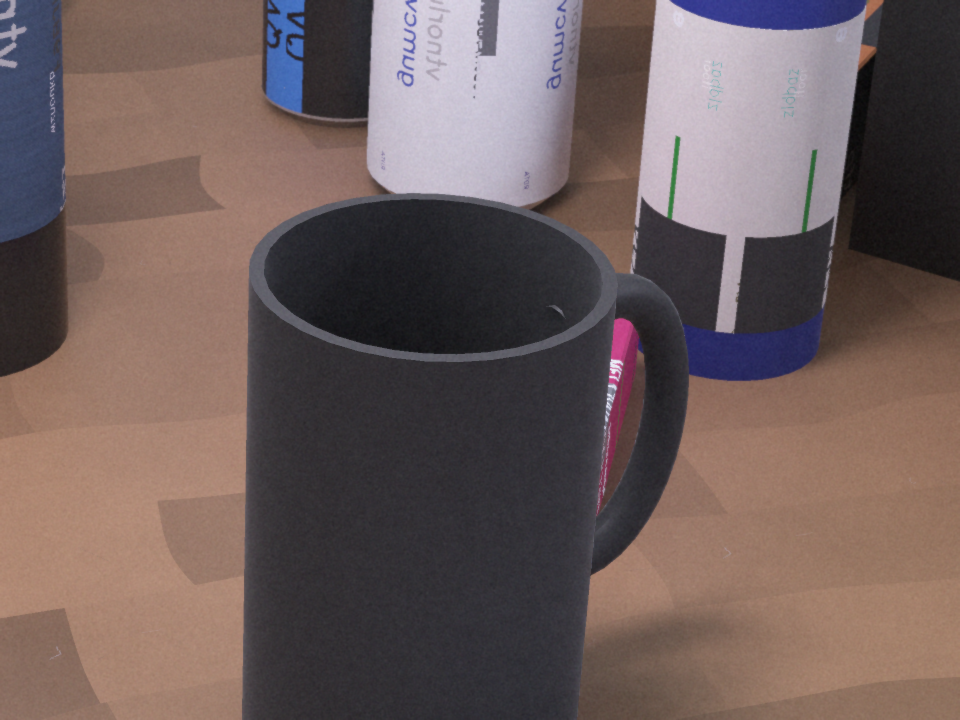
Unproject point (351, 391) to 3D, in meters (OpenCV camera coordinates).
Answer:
(-0.024, 0.006, 0.483)

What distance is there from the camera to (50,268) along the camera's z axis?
683 mm

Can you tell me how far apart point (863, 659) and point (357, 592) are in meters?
0.14

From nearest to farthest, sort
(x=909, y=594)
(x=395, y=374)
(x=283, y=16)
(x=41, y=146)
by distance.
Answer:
(x=395, y=374)
(x=909, y=594)
(x=41, y=146)
(x=283, y=16)

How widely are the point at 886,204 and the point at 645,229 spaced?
0.338 ft

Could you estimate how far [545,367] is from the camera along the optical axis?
1.592 feet

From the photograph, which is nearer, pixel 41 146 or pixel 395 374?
pixel 395 374

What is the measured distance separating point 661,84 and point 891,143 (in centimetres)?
11.0

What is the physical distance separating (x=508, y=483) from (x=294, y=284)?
0.07 meters

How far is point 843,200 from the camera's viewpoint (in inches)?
31.99

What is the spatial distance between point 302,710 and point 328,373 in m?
0.08

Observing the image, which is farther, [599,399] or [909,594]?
[909,594]

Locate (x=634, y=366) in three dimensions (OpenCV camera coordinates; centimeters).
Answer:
(4.2, 0.2, 69.6)

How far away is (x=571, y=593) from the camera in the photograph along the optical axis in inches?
20.60

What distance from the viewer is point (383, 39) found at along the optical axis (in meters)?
0.77

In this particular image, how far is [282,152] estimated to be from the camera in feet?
2.69

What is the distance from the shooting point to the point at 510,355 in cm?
48.0

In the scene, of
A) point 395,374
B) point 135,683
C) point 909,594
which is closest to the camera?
point 395,374

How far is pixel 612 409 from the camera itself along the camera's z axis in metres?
0.64

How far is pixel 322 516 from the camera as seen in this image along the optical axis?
0.50 m

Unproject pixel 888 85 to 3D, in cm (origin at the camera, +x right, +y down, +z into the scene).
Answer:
(12.1, -8.1, 75.3)

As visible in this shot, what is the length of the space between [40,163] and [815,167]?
204 millimetres

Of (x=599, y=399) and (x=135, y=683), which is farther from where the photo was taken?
(x=135, y=683)
